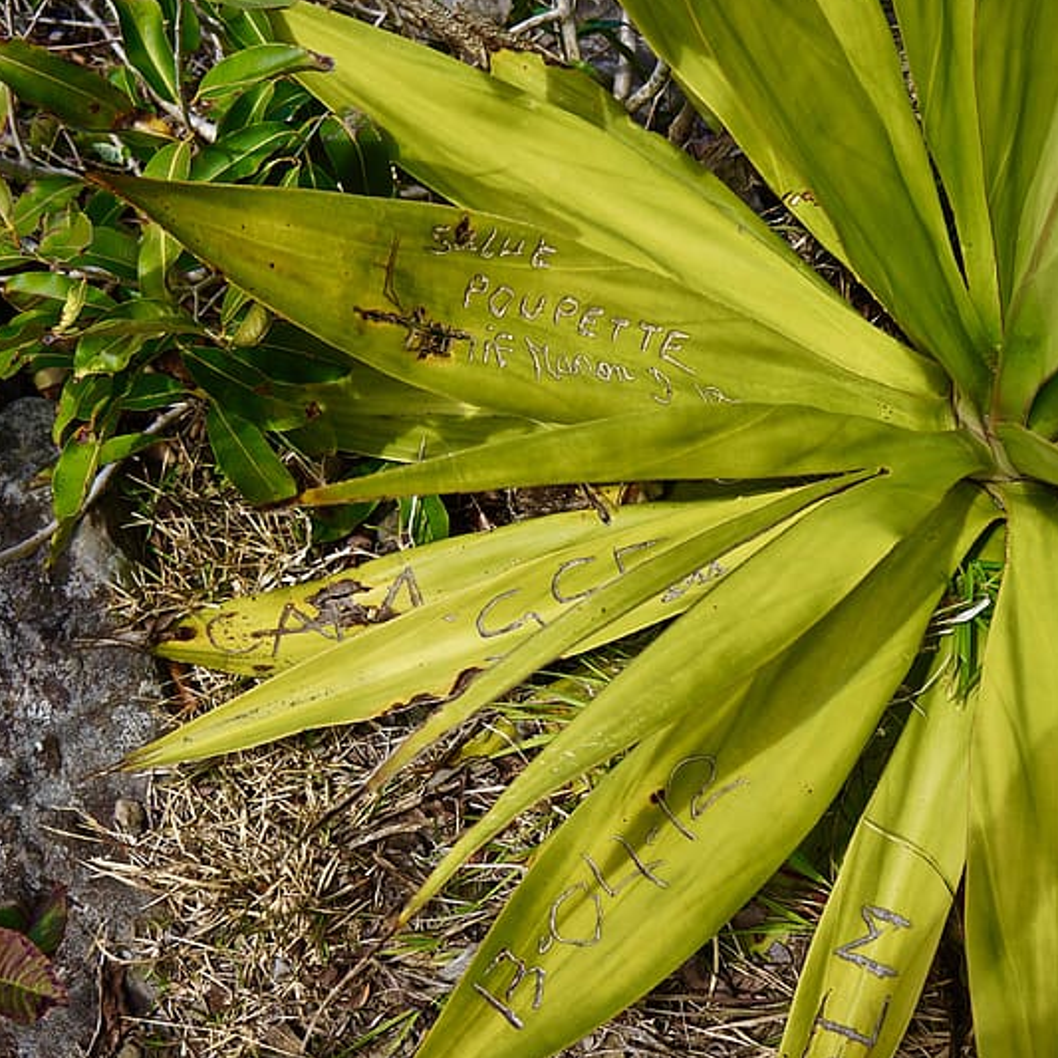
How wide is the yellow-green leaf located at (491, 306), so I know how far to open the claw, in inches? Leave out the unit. 5
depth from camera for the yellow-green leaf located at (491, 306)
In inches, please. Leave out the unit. 42
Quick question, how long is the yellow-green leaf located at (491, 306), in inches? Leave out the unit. 24
